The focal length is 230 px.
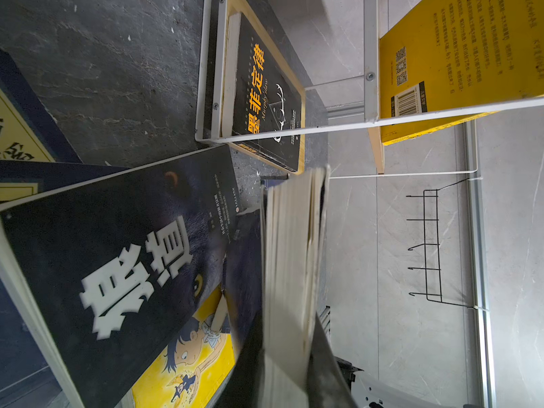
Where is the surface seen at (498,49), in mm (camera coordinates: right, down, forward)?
(195, -123, 176)

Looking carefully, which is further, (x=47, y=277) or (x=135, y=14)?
(x=135, y=14)

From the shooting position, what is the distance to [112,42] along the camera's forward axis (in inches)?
7.89

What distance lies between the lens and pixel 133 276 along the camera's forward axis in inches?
7.17

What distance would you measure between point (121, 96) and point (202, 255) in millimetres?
159

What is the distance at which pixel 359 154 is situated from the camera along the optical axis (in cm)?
87.8

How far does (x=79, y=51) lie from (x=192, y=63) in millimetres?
120

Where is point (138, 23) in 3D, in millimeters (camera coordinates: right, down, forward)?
(-125, -160, 218)

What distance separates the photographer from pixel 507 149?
659 millimetres

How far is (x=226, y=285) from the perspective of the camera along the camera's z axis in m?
0.280

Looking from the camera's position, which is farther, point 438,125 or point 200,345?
point 200,345

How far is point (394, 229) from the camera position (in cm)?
80.5

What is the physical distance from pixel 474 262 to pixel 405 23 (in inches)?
29.06

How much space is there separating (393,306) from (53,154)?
3.064 feet

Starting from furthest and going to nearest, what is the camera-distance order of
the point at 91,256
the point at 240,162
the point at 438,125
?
the point at 240,162 → the point at 438,125 → the point at 91,256

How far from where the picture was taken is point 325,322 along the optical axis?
848mm

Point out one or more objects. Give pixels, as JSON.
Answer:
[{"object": "page block", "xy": [291, 264]}]

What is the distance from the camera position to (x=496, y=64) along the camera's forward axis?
177 millimetres
